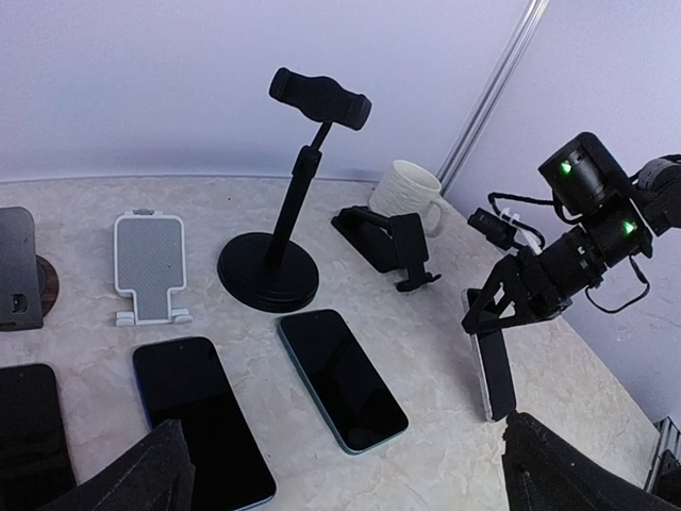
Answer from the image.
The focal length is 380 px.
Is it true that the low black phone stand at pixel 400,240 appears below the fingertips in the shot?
no
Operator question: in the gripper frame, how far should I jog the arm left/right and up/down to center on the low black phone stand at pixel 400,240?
75 mm to the right; 100 mm down
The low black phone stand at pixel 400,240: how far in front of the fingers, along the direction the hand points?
366 mm
